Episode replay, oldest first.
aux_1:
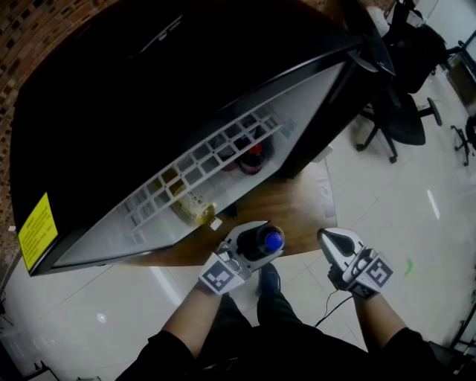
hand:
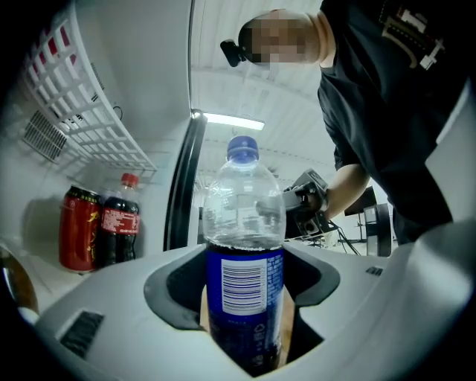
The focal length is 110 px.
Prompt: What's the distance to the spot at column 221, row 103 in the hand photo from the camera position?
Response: approximately 6 ft

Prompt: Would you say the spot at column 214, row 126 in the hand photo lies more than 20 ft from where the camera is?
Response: nope

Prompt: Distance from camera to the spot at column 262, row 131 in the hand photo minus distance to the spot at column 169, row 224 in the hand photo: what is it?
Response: approximately 8 ft

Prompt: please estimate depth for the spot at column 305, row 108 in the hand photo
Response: approximately 6 ft

